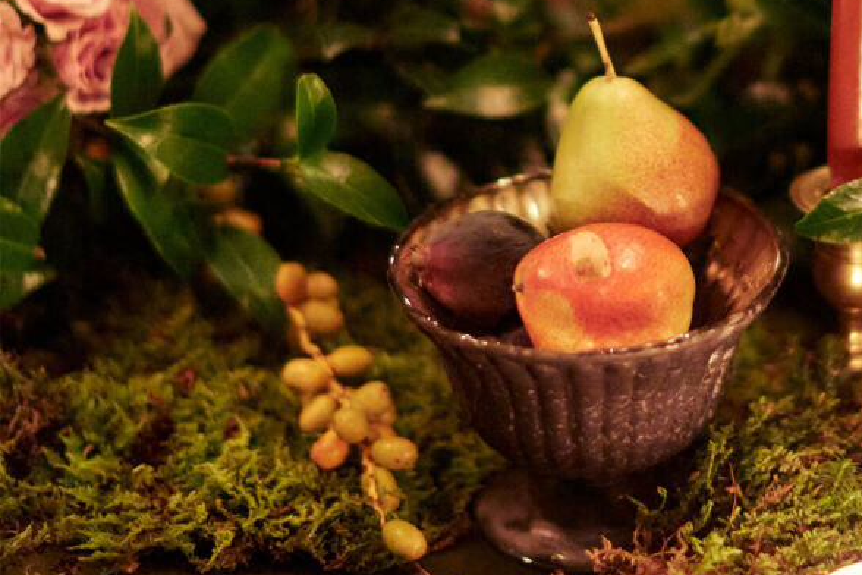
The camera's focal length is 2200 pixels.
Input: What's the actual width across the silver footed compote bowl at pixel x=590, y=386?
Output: roughly 10.4 centimetres
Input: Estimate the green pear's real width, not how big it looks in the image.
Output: It measures about 4.8 centimetres.
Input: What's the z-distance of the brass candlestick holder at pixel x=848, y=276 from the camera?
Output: Depth: 59.5 centimetres.
